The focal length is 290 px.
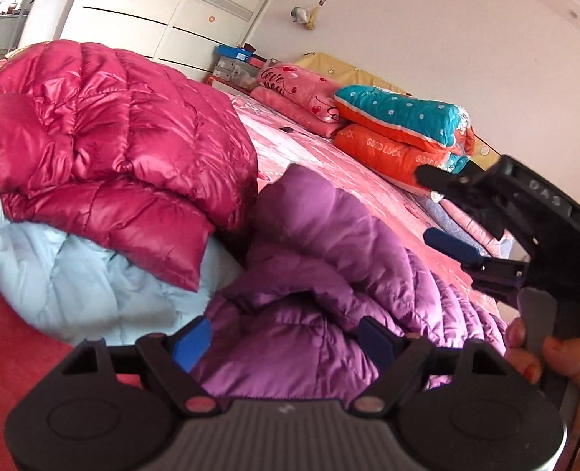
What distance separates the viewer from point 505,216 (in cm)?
11.3

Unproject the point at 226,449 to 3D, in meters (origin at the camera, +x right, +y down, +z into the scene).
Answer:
(-0.012, 0.042, 0.044)

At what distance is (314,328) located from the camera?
19.1 cm

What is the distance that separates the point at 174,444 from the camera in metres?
0.043

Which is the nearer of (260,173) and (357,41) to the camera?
(260,173)

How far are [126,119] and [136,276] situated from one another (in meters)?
0.102

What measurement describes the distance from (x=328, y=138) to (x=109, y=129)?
135.0cm

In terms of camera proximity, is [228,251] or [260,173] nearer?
[228,251]

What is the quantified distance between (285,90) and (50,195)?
1.536 metres

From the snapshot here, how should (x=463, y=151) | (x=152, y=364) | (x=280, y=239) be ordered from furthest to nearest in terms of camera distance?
(x=463, y=151) → (x=280, y=239) → (x=152, y=364)

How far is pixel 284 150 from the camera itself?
0.737 metres

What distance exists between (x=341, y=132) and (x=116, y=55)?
4.122 feet

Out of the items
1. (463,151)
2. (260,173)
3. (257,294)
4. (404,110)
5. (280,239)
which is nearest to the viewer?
(257,294)

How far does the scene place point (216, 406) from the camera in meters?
0.056

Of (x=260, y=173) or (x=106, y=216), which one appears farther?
(x=260, y=173)

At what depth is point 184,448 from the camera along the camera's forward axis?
0.139ft

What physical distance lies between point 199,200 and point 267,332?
99 mm

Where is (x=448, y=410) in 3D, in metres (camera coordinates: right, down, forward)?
(0.038, 0.040, 0.050)

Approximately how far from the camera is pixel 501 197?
0.358ft

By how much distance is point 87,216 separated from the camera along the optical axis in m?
0.132

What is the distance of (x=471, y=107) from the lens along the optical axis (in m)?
1.333

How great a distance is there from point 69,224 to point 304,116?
140.6 cm

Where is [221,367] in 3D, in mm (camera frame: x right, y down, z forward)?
(-37, 71, 140)
